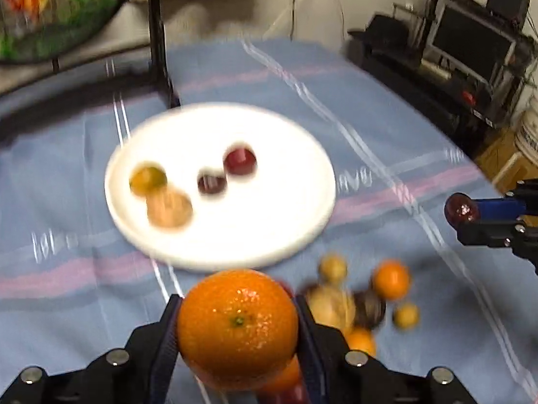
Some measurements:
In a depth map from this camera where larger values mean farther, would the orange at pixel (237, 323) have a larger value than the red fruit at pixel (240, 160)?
no
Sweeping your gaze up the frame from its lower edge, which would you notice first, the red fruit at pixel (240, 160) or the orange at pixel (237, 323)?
the orange
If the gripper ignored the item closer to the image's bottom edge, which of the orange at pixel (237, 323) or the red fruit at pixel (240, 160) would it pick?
the red fruit
